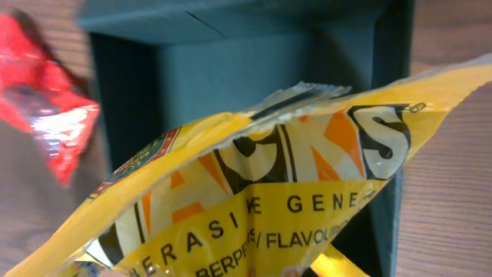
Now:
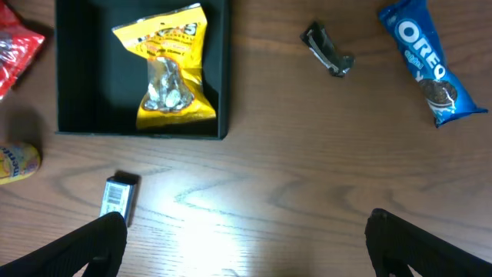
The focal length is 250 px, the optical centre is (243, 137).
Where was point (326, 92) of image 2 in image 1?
out of view
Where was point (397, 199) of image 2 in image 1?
out of view
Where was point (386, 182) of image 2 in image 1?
out of view
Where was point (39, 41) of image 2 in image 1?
[93, 111]
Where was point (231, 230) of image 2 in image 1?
out of view
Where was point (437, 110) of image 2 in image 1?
out of view
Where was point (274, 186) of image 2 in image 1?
out of view
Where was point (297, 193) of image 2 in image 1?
out of view
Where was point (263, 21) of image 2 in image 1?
[456, 26]
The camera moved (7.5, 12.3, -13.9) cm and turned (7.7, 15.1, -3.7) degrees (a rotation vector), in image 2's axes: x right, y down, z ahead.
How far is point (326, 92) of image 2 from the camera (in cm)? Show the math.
Match in image 1: out of view, so can't triangulate
Depth by eye ≈ 36.3 cm
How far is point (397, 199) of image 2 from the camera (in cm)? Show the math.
Match in image 1: out of view, so can't triangulate
Depth by eye ≈ 37.3 cm
